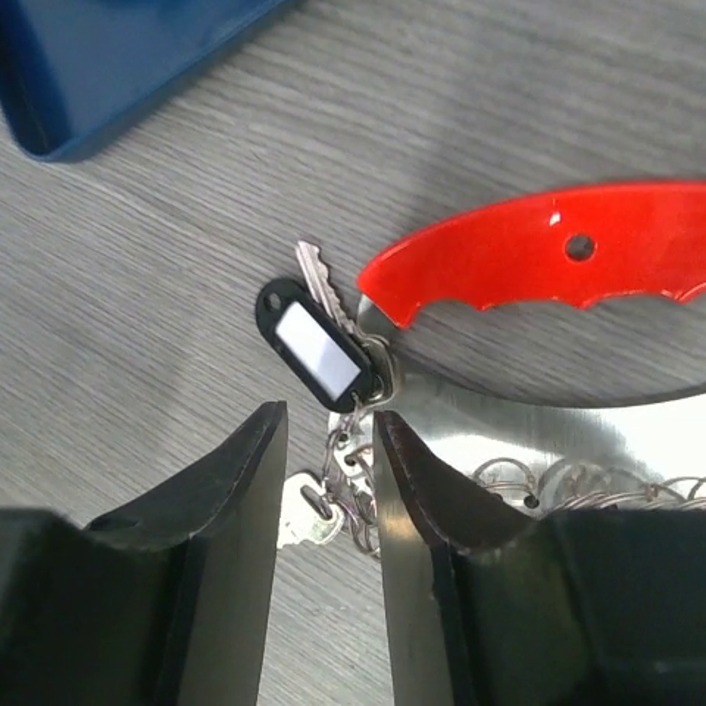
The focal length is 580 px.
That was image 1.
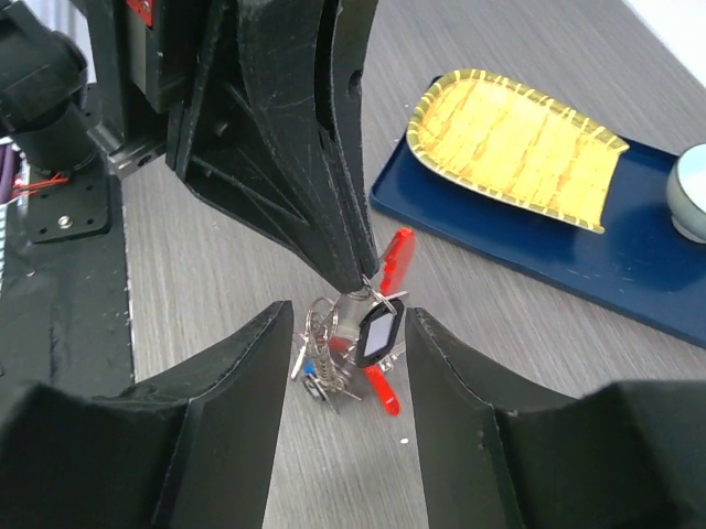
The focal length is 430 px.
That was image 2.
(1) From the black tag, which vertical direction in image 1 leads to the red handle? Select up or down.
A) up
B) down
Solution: A
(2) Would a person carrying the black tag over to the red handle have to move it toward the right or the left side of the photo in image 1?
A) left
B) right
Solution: B
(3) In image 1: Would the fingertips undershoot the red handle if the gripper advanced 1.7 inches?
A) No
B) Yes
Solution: A
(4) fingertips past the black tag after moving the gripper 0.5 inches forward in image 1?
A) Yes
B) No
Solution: B
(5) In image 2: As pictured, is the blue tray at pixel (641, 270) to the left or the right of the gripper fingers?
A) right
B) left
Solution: A
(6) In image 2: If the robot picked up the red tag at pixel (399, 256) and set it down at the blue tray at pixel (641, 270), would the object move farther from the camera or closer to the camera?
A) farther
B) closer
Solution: A
